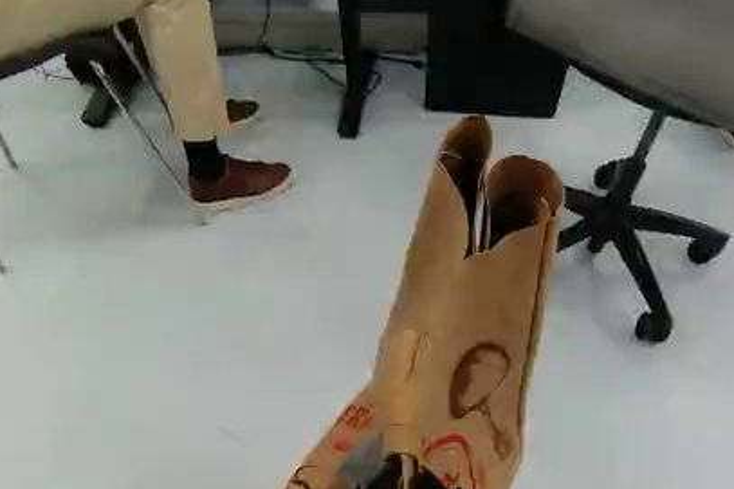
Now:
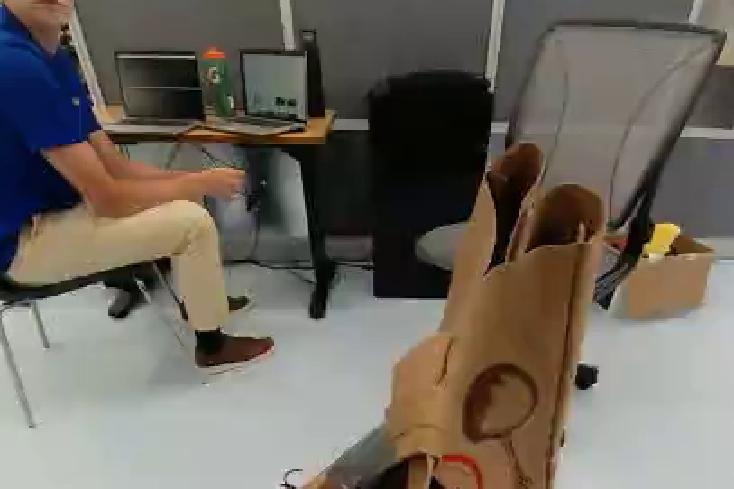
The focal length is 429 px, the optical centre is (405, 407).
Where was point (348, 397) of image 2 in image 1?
[387, 253]
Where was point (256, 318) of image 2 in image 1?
[268, 134]
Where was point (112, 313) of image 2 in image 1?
[87, 120]
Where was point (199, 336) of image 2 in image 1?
[189, 151]
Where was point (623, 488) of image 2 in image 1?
out of view
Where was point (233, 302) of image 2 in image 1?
[235, 107]
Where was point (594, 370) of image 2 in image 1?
[722, 238]
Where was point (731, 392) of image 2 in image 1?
out of view
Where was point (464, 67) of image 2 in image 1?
out of view
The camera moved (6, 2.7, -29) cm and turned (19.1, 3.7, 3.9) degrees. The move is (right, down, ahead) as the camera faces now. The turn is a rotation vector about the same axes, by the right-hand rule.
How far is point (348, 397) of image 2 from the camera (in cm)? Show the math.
Same point in image 1: (387, 253)
Lens distortion: small
Without the rotation = (387, 253) rotated by (-19.1, -3.7, -3.9) degrees = (356, 404)
Shift in x = 356 − 348 = 8 px, too small to triangulate
Depth ≈ 155.2 cm
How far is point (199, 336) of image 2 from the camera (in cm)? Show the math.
Same point in image 1: (189, 151)
Lens distortion: small
Without the rotation = (189, 151) rotated by (-19.1, -3.7, -3.9) degrees = (171, 327)
Shift in x = 171 − 199 = -28 px
Pixels from centre = 171 − 405 = -234 px
Depth = (focal length × move right − pixels from centre × move ahead) / shift = (429 × 6 − (-234) × (-29)) / (-28) = (2574 − 6786) / (-28) = -4212 / (-28) = 150.4 cm
